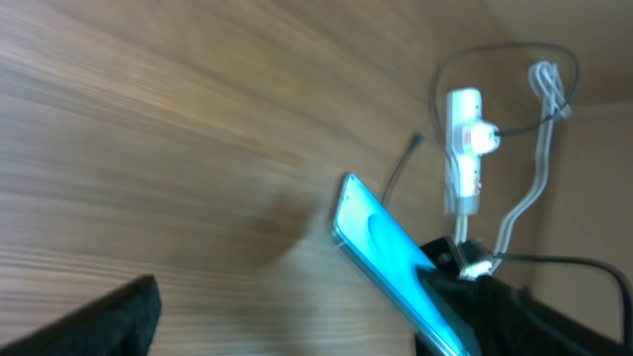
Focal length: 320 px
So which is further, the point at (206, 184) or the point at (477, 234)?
point at (477, 234)
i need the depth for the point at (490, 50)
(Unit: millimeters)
600
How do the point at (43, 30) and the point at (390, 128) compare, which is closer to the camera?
point at (43, 30)
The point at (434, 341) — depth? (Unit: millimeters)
212
